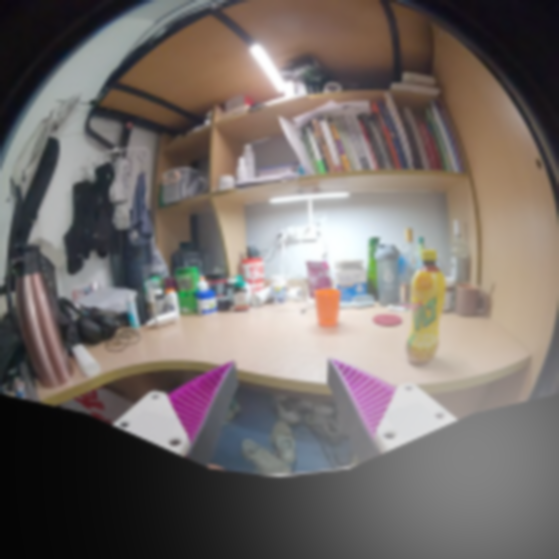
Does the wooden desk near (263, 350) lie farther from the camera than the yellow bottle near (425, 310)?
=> yes
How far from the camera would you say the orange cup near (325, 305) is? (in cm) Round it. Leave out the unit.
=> 58
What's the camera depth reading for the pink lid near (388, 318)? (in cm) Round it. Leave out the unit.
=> 59
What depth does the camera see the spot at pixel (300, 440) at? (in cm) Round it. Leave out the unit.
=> 86
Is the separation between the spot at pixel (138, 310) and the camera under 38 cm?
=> no
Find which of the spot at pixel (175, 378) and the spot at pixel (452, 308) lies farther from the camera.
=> spot at pixel (175, 378)
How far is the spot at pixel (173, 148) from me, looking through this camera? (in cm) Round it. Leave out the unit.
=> 87
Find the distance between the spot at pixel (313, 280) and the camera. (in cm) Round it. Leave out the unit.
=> 91
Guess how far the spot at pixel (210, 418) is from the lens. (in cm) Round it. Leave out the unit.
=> 9
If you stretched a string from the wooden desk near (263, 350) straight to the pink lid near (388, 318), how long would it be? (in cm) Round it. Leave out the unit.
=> 38
